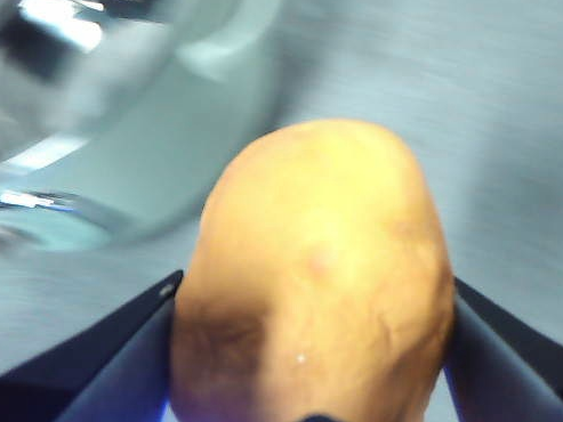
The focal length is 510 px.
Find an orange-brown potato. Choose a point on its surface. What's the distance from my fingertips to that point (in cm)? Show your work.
Where the fingertips would meet: pixel (310, 283), depth ≈ 13.4 cm
Orange-brown potato: pixel (315, 299), depth ≈ 8.7 cm
Ahead = object depth - fingertip depth = 8.7 - 13.4 = -4.7 cm
Right of the fingertips ≈ 0.1 cm
Down from the fingertips ≈ -0.6 cm
Total distance = sqrt(ahead^2 + right^2 + down^2) = sqrt((-4.7)^2 + 0.1^2 + (-0.6)^2) = 4.7 cm
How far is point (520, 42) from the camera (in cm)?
35.3
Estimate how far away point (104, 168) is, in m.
0.257
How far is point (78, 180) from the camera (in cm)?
25.7
